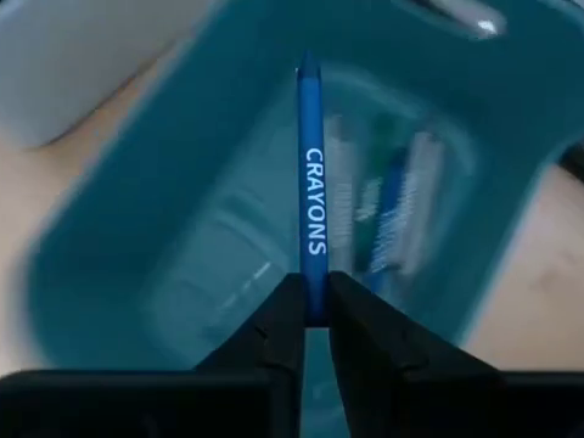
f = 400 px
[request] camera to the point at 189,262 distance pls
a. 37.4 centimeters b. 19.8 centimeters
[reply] b
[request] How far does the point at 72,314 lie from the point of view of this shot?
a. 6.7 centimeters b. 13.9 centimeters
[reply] b
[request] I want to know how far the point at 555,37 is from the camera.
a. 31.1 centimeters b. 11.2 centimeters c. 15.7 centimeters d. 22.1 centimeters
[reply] c
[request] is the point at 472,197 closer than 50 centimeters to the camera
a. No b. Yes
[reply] b
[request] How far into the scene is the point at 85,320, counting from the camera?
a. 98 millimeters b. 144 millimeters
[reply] b
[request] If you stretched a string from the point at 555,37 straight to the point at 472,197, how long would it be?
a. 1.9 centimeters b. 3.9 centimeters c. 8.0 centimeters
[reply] c
